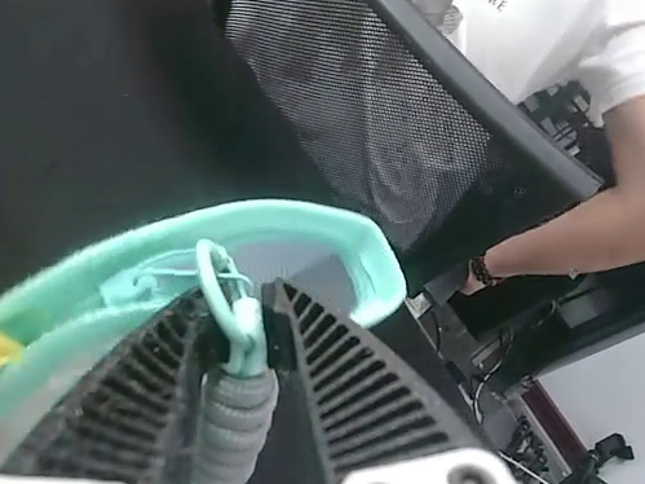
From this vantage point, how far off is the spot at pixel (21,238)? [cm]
Roughly 34.4cm from the viewpoint.
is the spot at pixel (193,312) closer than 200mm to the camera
yes
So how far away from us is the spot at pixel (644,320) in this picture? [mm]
I'd say 1610mm.
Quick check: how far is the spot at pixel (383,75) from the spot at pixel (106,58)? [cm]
I get 24.6cm.
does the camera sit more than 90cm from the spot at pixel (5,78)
no
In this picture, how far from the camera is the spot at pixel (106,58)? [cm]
I'd estimate 47.1cm.
